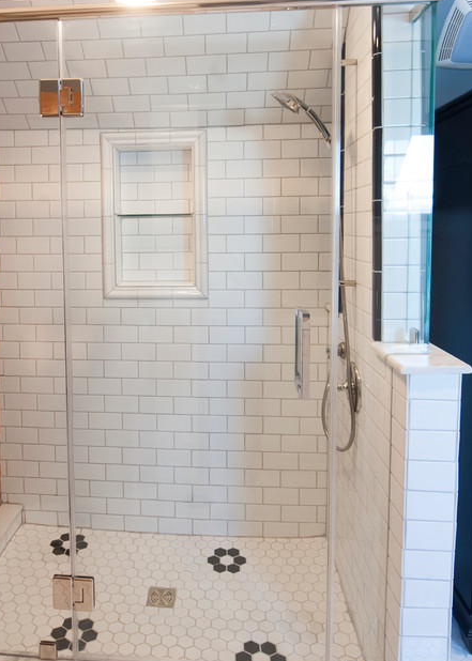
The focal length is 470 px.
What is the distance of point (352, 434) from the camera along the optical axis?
5.47 feet

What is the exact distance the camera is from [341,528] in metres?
1.68

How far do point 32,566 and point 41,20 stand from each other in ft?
6.45

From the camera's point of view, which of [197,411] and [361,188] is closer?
[361,188]

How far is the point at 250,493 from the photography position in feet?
6.85

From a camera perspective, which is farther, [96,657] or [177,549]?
[177,549]

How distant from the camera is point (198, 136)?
173cm

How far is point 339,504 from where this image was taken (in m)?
1.65

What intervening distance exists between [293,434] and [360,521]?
1.51 feet

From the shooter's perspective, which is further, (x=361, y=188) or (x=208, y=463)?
(x=208, y=463)

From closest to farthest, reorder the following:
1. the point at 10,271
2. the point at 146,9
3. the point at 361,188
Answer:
the point at 146,9, the point at 361,188, the point at 10,271

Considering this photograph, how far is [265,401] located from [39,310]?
1.05 meters

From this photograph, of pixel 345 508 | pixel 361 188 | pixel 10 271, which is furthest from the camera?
pixel 10 271

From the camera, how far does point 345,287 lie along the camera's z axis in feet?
5.13

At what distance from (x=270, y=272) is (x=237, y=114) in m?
0.64

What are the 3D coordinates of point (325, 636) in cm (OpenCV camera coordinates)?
(26, 89, 158)

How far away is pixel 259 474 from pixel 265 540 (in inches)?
10.5

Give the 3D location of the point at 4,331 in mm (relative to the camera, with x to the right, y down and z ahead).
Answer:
(-1017, -8, 2034)

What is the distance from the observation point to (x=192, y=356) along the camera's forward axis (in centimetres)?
197

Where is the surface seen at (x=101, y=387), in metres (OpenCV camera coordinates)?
(-0.56, 0.22, 1.98)

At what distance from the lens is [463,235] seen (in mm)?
1565

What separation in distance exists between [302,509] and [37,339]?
1.32 m

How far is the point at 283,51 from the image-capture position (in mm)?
1575
